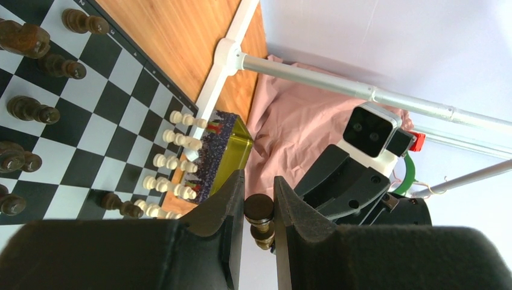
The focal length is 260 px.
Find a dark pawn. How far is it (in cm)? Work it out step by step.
Pixel: (25, 108)
Edge pixels: (31, 120), (35, 100)
Apparent span = √((35 − 31)² + (120 − 100)²) = 20 px
Physical span ≈ 1.3 cm
Depth = focal length × physical span / apparent span = 260 × 1.3 / 20 = 16.9 cm
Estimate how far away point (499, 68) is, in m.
0.564
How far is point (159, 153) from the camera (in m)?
0.328
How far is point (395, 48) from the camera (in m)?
0.596
